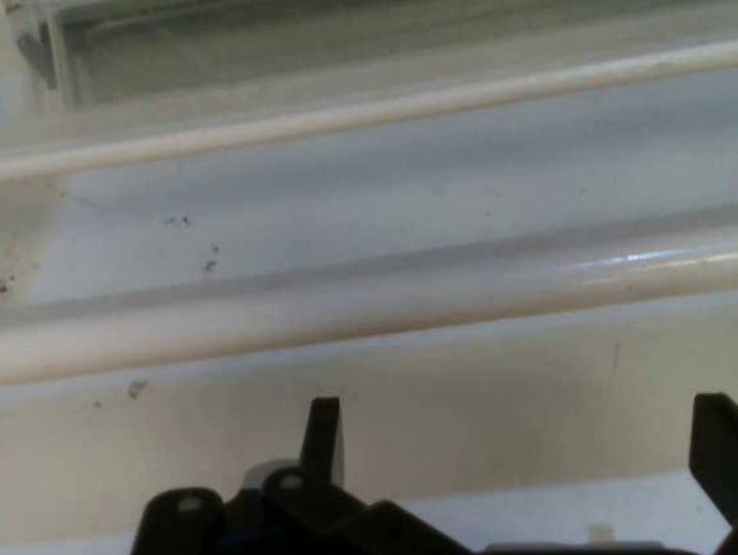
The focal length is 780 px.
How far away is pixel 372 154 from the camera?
0.37 metres

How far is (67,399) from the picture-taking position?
32.5 cm

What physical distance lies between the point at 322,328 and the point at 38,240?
24.2cm

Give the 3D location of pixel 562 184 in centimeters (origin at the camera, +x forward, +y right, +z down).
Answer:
(34.1, 8.4, -4.0)

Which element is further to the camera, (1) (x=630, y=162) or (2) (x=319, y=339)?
(1) (x=630, y=162)

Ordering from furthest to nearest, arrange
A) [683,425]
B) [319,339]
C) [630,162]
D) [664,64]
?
[630,162]
[683,425]
[319,339]
[664,64]

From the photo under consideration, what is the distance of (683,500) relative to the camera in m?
0.26

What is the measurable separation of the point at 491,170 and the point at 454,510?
6.04 inches

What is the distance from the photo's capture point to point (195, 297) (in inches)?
7.49

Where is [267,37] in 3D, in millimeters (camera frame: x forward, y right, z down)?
(439, -56, -133)

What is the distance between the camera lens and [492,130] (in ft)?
1.20

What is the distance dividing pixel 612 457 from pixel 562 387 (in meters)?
0.03

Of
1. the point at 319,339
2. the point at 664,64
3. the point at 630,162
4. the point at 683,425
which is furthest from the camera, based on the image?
the point at 630,162

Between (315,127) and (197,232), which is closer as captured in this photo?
(315,127)

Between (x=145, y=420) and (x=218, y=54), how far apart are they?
222 mm

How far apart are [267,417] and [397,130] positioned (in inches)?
6.04

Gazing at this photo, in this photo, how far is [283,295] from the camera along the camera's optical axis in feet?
0.61

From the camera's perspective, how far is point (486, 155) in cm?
35.8

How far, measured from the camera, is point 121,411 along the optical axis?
1.042 ft

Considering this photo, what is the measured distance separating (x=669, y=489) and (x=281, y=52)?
0.30m

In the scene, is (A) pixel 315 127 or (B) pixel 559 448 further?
(B) pixel 559 448

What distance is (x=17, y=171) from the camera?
0.17m

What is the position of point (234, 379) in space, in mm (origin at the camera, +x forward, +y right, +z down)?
(316, -54, 41)
